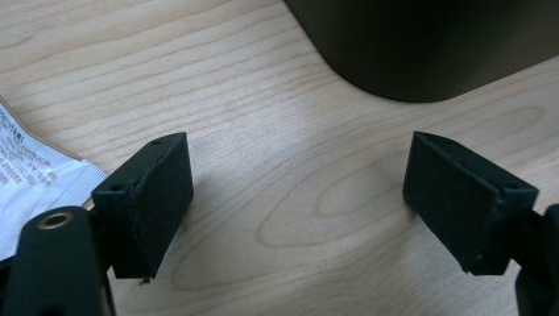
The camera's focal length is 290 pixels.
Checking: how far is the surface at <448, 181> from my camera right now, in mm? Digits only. 72
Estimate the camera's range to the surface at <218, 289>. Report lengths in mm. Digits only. 88
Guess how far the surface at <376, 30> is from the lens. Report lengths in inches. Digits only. 3.8
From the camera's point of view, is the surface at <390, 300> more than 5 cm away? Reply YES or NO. YES
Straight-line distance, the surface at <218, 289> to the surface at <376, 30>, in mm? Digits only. 98
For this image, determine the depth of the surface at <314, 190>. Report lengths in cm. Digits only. 10.2
